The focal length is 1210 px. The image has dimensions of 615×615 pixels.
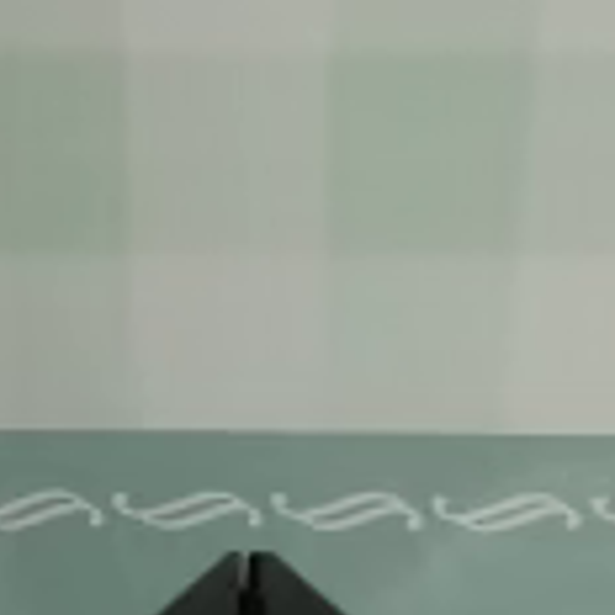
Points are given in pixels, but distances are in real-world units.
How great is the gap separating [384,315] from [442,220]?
0.97 inches

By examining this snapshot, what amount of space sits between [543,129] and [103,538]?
138 millimetres

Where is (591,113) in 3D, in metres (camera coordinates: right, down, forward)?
(0.059, -0.041, 0.261)

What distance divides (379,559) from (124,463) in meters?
0.066

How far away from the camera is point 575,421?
283 mm

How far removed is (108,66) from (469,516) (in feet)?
0.436

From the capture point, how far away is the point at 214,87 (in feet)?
0.836

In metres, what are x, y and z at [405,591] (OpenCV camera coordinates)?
(0.024, 0.069, 0.296)

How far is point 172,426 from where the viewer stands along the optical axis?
27.8 centimetres

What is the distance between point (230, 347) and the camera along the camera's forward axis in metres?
0.273

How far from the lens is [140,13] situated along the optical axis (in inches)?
9.81

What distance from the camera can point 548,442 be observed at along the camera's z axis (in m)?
0.284

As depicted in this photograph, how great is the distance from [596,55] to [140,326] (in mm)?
113

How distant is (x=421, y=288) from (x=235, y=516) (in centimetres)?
7.1

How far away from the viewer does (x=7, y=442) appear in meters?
0.277

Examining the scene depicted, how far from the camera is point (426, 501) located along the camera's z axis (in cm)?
28.7

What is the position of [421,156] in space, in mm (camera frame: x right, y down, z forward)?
(24, -32, 262)

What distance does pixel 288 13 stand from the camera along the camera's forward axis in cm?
25.1
